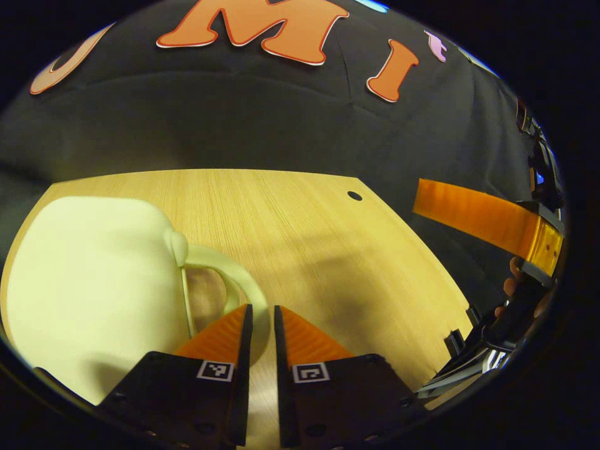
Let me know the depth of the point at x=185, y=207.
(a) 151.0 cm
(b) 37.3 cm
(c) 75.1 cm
b
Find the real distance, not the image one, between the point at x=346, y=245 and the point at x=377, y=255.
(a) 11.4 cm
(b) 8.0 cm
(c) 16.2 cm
b
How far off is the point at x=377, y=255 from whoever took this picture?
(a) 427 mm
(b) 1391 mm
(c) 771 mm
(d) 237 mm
a
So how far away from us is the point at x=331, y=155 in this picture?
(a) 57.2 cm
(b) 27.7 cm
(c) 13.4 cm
a
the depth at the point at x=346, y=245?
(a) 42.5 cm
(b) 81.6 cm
a
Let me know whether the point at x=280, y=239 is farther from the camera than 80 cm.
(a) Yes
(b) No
b
